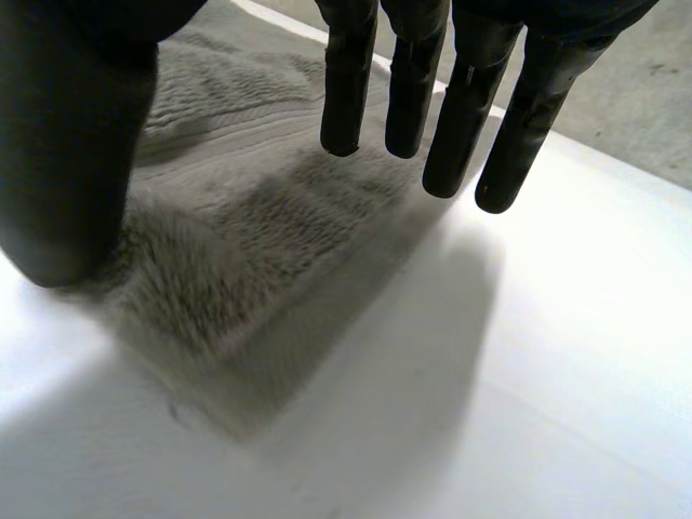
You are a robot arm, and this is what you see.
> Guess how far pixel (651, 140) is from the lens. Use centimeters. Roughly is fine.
53
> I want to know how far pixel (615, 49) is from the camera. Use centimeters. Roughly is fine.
50
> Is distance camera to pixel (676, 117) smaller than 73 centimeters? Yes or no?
Yes
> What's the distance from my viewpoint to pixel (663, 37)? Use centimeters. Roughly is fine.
48
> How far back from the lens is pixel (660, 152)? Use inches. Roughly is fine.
21
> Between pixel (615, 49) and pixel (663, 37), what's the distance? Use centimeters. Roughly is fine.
5
